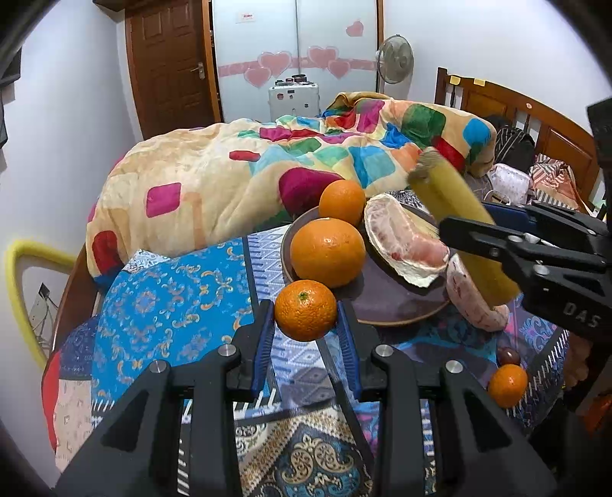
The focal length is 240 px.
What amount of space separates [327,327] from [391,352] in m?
0.04

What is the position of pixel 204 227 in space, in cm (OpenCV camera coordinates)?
(-19.8, -3.7, 42.5)

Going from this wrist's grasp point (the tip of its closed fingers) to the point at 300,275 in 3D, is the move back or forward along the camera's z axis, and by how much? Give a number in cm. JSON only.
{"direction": "forward", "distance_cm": 6.9}

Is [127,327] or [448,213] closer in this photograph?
[448,213]

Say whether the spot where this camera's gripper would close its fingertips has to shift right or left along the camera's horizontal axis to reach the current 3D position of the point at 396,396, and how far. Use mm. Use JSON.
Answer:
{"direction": "right", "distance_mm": 27}

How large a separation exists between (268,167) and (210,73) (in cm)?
163.7

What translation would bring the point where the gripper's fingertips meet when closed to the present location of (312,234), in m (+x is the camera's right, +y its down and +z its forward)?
(0.005, -0.045, 0.065)

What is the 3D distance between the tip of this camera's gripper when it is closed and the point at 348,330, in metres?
0.04

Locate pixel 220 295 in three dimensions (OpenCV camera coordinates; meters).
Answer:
(-0.088, 0.050, 0.225)

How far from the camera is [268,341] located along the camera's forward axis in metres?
0.10

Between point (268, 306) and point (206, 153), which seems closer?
point (268, 306)

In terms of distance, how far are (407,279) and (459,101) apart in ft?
5.31

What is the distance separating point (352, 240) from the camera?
192mm

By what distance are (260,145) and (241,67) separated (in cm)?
140.4

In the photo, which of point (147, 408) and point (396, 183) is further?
point (396, 183)

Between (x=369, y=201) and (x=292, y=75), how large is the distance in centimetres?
193.0

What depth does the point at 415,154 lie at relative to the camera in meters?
0.56

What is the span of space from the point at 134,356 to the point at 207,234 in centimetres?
29.0

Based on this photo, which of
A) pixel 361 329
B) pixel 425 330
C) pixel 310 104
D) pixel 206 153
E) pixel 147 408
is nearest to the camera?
pixel 147 408

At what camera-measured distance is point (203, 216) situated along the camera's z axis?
1.414 feet

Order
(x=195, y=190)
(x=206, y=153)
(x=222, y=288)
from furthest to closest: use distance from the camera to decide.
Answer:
1. (x=206, y=153)
2. (x=195, y=190)
3. (x=222, y=288)

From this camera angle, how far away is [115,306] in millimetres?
210

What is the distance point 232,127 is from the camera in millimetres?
792

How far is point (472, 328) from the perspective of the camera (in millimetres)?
170

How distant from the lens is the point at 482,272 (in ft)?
0.38

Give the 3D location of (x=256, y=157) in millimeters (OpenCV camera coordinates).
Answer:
(-129, -229, 567)

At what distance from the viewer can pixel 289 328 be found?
0.358 feet
